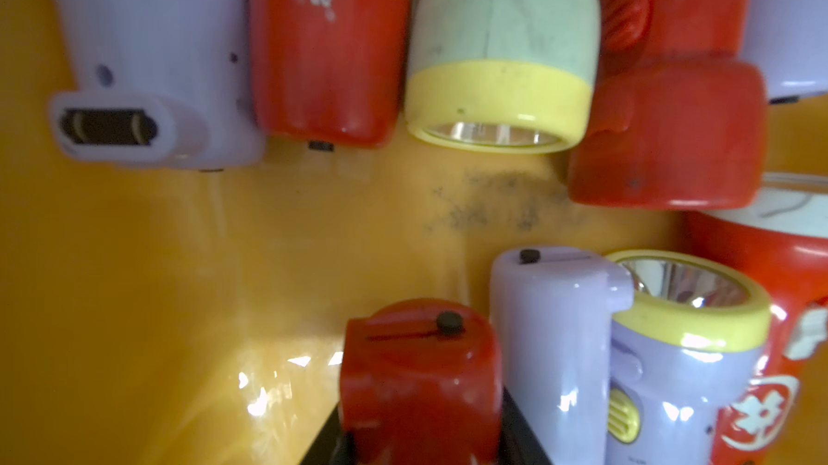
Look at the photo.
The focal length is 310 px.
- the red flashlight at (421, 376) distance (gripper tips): 3.6 centimeters
